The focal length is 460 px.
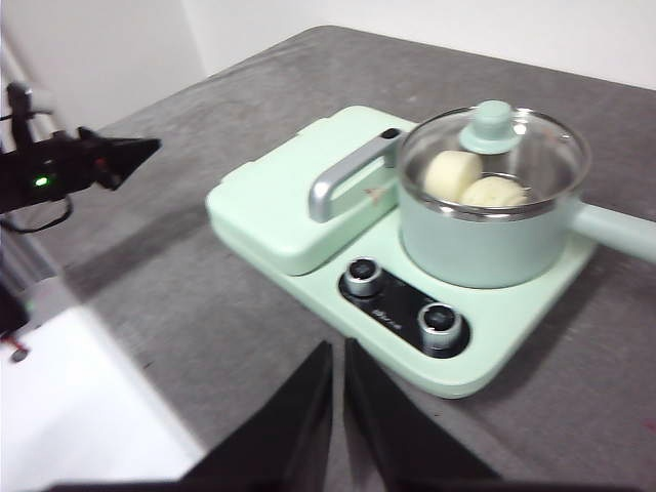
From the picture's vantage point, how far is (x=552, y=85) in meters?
0.76

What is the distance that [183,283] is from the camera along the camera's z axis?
54.5cm

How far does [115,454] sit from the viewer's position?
40.2 centimetres

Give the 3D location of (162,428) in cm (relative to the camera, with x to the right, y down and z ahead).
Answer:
(-15.5, 16.5, 41.4)

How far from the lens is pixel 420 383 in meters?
0.37

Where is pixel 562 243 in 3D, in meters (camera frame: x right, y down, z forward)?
(0.197, -0.001, 0.404)

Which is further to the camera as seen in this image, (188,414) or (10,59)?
(10,59)

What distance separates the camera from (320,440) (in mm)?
97

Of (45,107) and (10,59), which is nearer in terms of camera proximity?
(45,107)

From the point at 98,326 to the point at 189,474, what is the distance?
51.0 centimetres

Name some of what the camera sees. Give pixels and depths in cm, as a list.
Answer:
- small steamer (493, 220): 35.5 cm
- table (205, 308): 51.2 cm

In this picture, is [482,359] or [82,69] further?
[82,69]

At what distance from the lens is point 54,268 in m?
0.60

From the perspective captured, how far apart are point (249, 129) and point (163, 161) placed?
152mm

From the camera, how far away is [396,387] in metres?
0.10

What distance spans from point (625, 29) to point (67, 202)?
874mm

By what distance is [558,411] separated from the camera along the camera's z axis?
1.238 ft

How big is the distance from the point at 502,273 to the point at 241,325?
0.874ft
